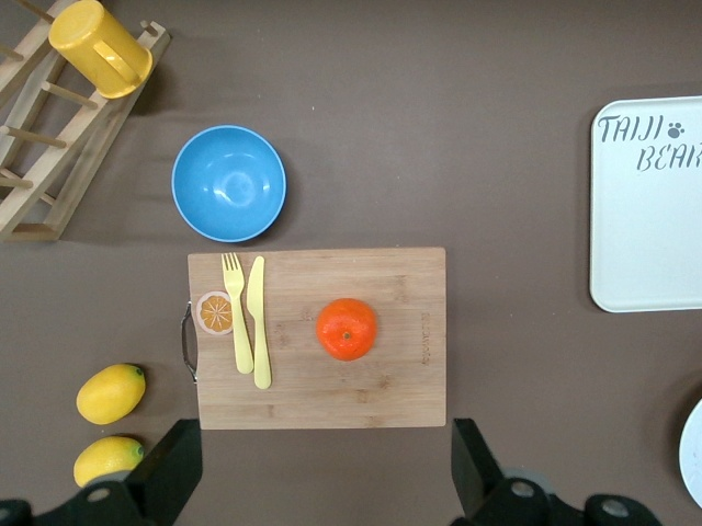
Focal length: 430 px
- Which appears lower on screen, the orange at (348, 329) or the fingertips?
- The fingertips are lower in the image.
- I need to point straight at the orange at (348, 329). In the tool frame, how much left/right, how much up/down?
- It's 0.3 centimeters to the right and 3.7 centimeters down.
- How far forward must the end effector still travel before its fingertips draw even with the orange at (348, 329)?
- Roughly 32.4 centimeters ahead of the tips.
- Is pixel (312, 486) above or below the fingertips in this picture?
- Pixel (312, 486) appears below the fingertips in the picture.
